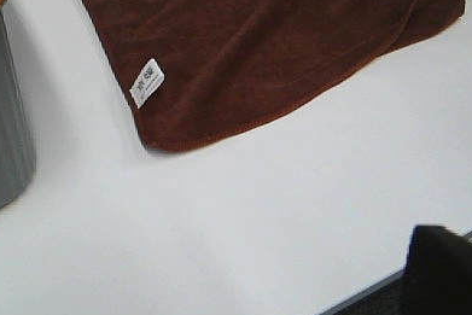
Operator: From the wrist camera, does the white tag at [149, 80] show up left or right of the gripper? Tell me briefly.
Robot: left
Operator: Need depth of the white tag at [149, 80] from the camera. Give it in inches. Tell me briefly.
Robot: 18.4 inches, roughly.
